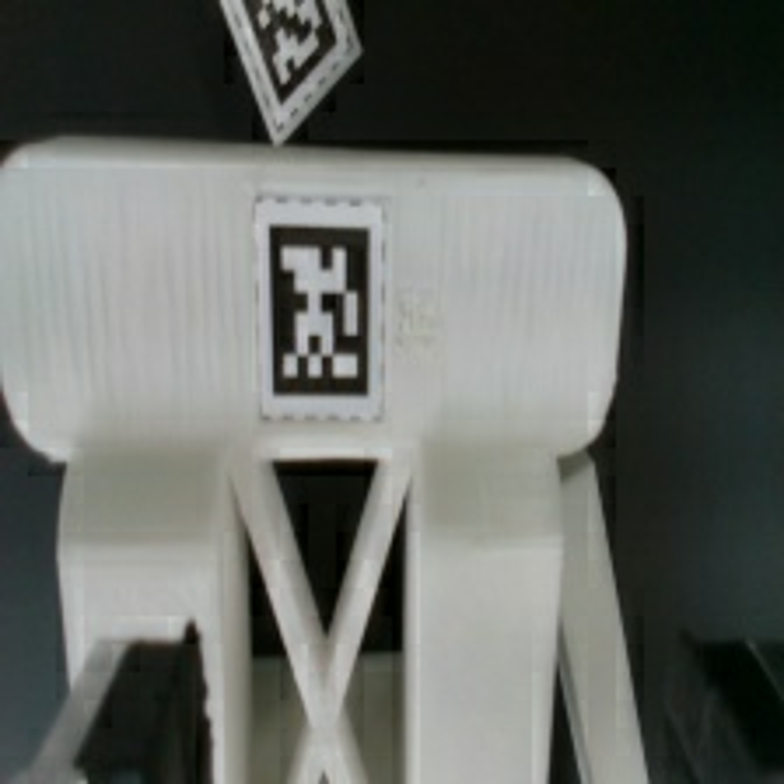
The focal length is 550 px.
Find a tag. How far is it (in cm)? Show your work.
Pixel: (292, 54)
Edges: (247, 73), (355, 33)
Size in the image = sqrt((355 - 247)^2 + (73 - 33)^2) = 115 px
Actual size: about 3.2 cm
Depth = focal length * actual size / size in the image = 550 * 3.2 / 115 = 15.3 cm
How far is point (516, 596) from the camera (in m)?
0.121
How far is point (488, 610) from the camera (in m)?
0.122
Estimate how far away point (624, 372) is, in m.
0.221
